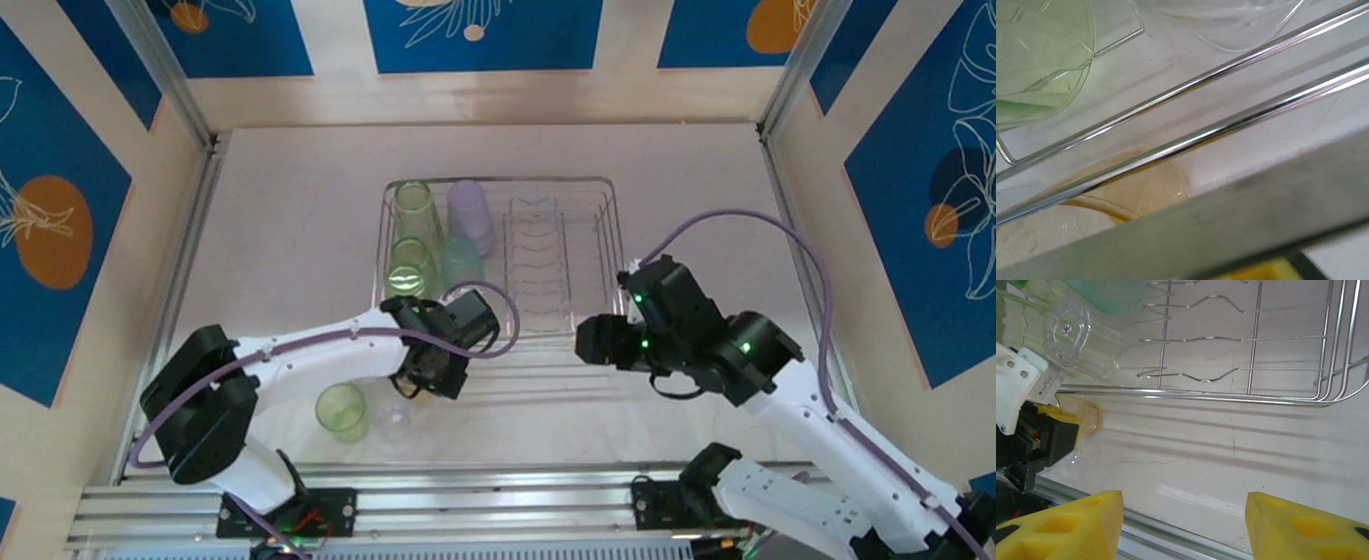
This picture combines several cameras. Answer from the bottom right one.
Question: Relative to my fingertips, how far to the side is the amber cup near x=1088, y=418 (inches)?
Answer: 5.6 in to the left, roughly.

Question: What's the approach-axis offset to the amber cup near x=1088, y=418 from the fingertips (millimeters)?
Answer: Close to 234 mm.

